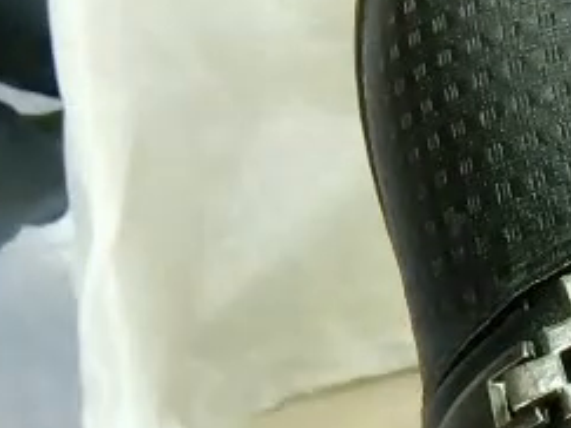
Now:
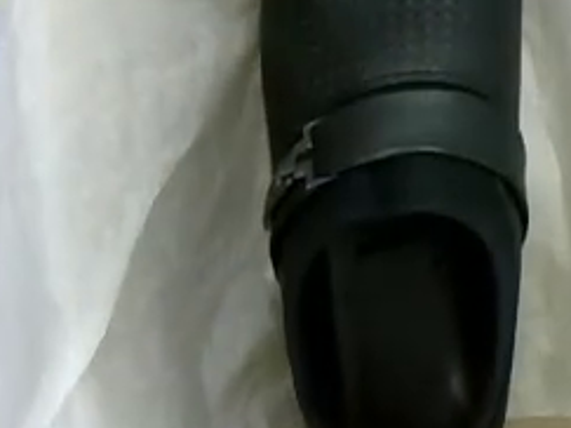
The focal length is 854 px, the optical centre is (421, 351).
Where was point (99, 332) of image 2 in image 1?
[133, 234]
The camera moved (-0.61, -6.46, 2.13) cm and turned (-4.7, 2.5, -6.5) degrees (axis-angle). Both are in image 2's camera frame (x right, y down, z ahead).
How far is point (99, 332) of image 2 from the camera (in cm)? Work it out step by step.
In image 1: (133, 234)
Lens distortion: too large to triangulate
Depth ≈ 23.3 cm
